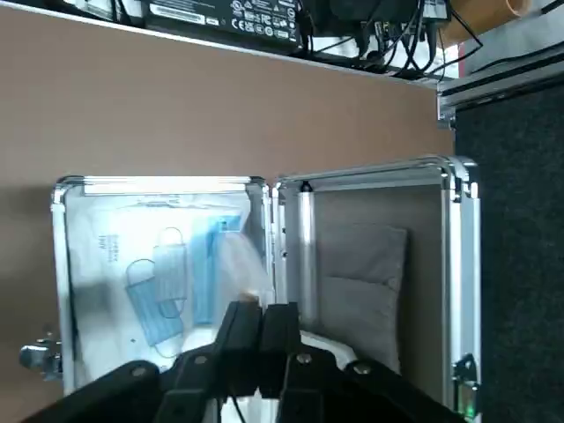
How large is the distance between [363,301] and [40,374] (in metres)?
0.30

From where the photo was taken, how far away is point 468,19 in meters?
0.56

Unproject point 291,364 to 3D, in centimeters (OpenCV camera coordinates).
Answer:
(0.2, 4.4, 10.0)

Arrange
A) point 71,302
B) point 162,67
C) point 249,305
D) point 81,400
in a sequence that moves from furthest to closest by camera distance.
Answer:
point 162,67 > point 71,302 > point 249,305 > point 81,400

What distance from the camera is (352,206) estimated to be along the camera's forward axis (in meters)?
0.27

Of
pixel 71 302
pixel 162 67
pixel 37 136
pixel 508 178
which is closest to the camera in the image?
pixel 71 302

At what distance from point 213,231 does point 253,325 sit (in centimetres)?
17.8

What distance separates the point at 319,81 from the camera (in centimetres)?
47.1

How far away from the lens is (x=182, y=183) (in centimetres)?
27.1

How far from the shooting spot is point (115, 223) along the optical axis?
0.26 metres

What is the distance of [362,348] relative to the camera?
0.26 m

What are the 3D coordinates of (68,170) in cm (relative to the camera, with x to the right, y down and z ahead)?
(-20.5, -4.2, 32.0)

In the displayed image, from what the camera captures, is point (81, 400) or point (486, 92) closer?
point (81, 400)

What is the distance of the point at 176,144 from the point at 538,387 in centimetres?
71.3

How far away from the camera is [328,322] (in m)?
0.29

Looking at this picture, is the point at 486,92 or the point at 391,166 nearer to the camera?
the point at 391,166

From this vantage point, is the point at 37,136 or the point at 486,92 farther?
the point at 486,92

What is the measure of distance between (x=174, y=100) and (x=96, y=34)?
91 millimetres

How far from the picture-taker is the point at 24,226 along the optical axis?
30.4 centimetres

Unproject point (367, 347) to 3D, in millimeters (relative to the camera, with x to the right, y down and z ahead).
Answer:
(61, 99, 253)

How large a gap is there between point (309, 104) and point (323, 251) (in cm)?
24.5

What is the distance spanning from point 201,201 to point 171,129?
12.5cm

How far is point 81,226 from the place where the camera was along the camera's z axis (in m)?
0.24
